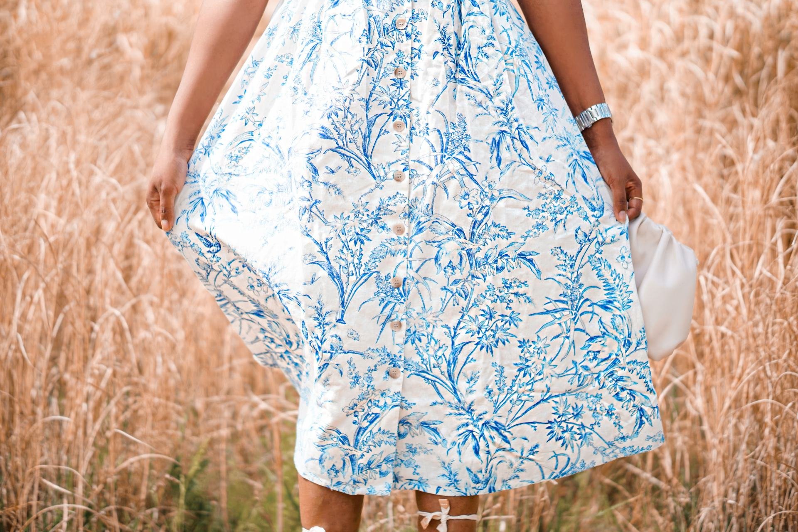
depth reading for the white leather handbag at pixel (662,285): 1.60 metres
